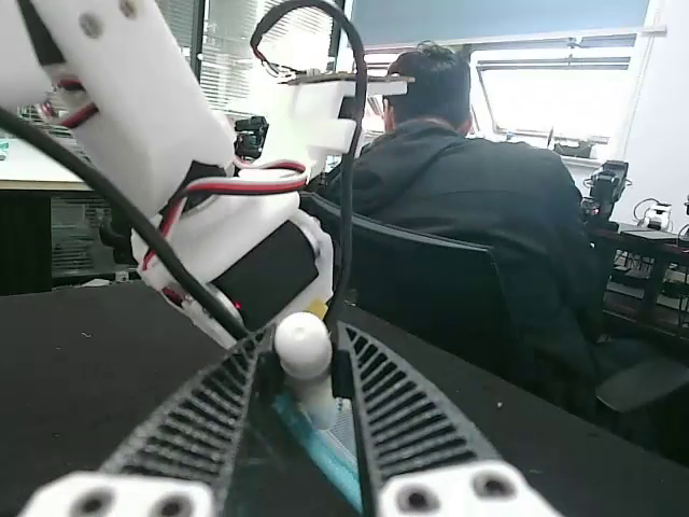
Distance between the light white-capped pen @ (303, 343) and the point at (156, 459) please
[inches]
Estimated: 1.8 inches.
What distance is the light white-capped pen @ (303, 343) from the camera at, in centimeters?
It's 11.9 centimeters away.
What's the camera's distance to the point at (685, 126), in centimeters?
It's roughly 181.8 centimeters from the lens.
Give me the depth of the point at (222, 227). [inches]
It's roughly 5.5 inches from the lens.
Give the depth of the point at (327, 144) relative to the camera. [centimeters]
16.4 centimeters, roughly.
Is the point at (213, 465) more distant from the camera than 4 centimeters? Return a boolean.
True
